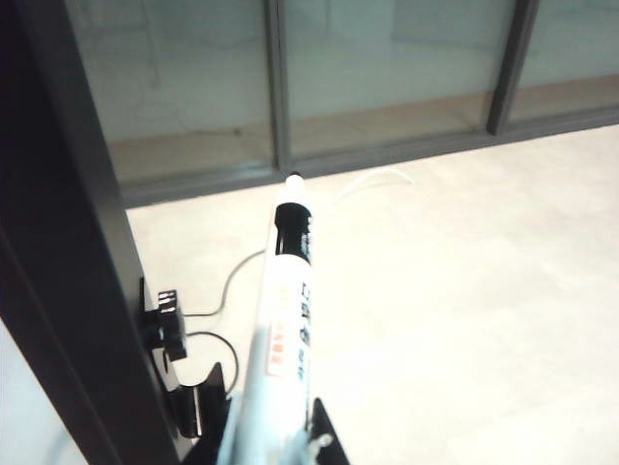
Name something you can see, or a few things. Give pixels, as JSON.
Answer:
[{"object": "marker pen", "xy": [287, 314]}]

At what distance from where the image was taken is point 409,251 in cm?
161.7

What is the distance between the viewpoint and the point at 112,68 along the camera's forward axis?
137.1 centimetres

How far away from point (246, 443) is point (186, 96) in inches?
60.70

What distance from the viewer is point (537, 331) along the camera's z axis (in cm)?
133.6

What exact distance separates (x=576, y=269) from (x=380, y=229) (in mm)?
688

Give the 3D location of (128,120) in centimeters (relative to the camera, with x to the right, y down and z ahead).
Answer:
(-59.0, -36.4, 148.0)

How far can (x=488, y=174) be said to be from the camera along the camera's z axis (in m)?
2.004

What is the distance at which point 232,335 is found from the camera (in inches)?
51.81

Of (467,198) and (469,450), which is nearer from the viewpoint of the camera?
(469,450)

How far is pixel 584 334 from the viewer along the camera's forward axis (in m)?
1.325

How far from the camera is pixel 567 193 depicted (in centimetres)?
190.4

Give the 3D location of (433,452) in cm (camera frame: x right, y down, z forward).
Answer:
(28.7, 51.1, 104.2)

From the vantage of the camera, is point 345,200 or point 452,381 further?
point 345,200

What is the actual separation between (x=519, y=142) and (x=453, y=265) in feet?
3.262

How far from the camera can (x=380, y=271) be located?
153.5 centimetres

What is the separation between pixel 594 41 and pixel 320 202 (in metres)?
1.358
